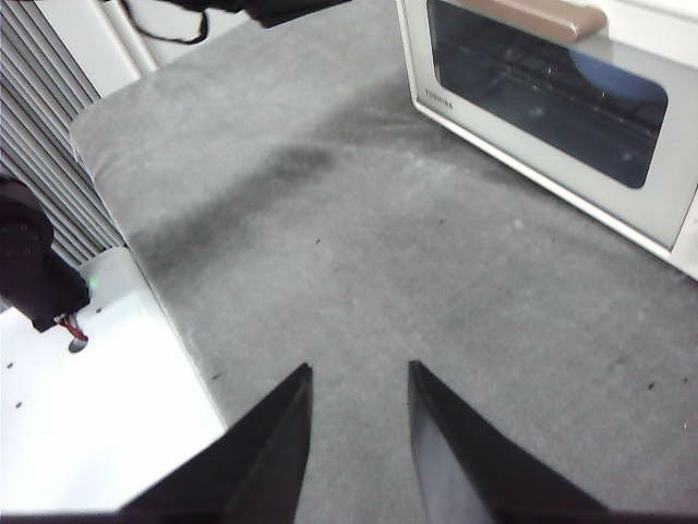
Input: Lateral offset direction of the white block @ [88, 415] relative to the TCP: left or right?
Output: left
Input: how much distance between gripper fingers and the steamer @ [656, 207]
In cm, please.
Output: I'd put it at 31.0 cm.
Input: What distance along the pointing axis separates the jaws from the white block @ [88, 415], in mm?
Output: About 239 mm along the axis.
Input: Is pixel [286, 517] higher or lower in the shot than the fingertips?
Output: In the shot, pixel [286, 517] appears lower than the fingertips.
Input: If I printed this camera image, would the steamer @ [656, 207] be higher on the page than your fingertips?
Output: Yes.
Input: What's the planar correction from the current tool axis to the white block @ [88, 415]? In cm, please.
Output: The gripper should go 22.8 cm to the left and 20.2 cm down.
